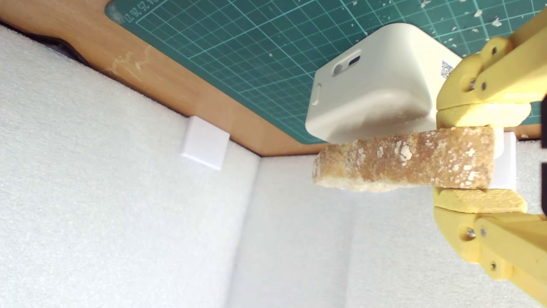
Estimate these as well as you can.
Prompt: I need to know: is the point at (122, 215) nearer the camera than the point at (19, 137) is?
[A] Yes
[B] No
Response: [B]

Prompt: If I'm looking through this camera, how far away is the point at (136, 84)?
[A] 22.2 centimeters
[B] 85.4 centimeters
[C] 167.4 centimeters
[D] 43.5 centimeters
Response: [D]

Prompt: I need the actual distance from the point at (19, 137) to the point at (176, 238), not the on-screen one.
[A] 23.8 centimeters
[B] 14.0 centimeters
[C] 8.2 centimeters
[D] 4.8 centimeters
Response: [A]

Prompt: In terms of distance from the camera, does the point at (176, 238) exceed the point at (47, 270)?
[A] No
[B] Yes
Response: [B]

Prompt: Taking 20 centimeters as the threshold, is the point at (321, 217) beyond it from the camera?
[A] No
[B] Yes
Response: [B]

